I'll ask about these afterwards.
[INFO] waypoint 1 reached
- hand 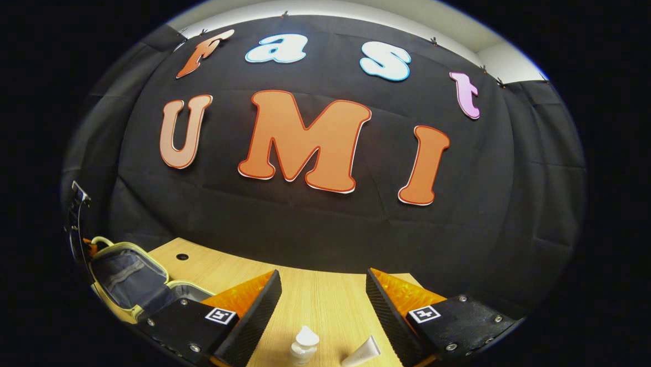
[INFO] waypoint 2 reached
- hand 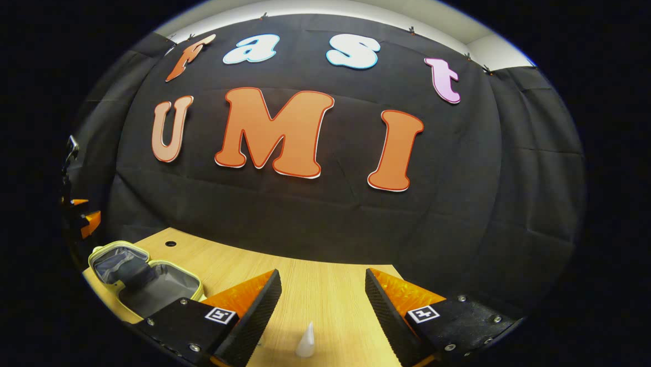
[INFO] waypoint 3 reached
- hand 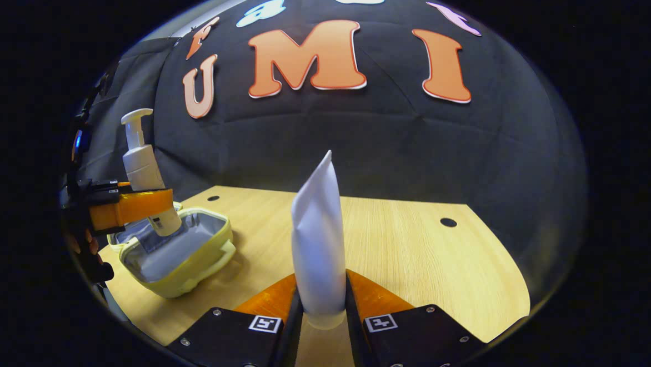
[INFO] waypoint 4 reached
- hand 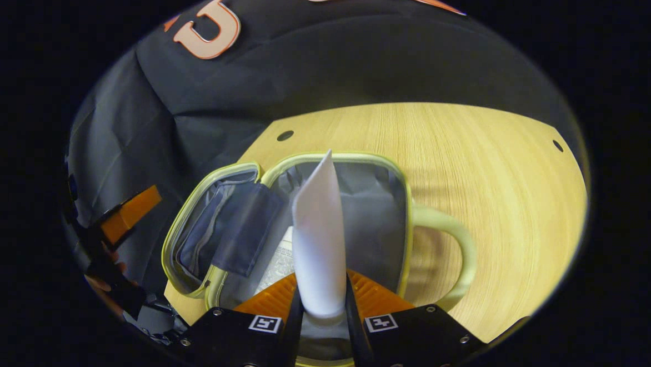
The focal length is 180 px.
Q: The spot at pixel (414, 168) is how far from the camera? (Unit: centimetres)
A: About 28.4 centimetres.
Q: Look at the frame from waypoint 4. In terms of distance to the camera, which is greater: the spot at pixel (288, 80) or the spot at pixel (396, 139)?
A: The spot at pixel (288, 80).
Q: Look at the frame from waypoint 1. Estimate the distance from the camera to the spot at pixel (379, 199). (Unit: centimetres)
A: About 52.9 centimetres.
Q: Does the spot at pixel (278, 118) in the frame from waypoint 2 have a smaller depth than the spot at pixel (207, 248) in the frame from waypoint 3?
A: No.
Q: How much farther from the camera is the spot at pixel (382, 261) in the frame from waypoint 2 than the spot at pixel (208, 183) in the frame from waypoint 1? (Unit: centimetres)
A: 13.3 centimetres.
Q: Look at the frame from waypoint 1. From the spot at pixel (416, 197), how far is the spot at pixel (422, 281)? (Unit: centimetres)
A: About 47.1 centimetres.
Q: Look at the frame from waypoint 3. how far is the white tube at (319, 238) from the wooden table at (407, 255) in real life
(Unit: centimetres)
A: About 33.1 centimetres.
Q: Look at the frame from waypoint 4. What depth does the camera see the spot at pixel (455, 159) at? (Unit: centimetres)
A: About 26.8 centimetres.
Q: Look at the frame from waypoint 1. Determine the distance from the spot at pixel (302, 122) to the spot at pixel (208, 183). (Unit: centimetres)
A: About 36.7 centimetres.
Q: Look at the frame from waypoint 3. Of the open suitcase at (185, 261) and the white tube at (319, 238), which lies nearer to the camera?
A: The white tube.
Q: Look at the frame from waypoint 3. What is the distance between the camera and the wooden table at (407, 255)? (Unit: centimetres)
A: About 33.4 centimetres.
